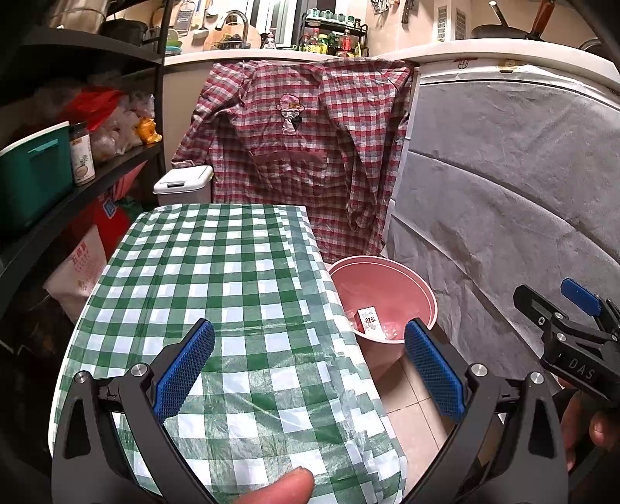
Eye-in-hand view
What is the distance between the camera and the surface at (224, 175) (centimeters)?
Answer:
89.6
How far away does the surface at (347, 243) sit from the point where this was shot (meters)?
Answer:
0.905
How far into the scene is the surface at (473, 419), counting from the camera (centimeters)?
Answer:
4.3
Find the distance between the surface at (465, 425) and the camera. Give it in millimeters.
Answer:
42
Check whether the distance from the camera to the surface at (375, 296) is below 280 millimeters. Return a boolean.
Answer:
false
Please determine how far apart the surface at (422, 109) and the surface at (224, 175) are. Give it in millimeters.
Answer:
763
